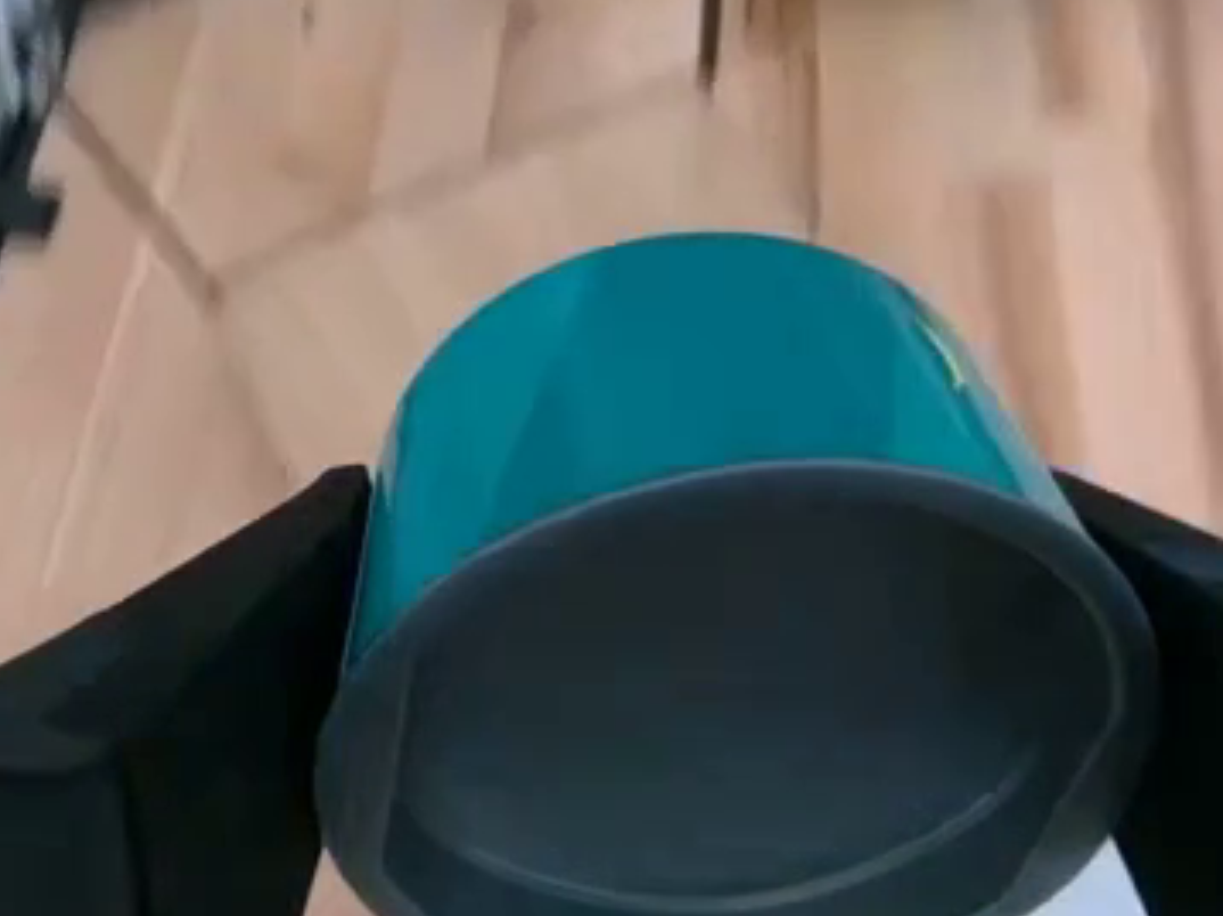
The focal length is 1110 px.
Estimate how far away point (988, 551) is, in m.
0.082
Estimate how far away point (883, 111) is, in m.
0.456
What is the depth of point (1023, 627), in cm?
8.6
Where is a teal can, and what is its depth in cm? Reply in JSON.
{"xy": [746, 695], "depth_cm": 9.0}
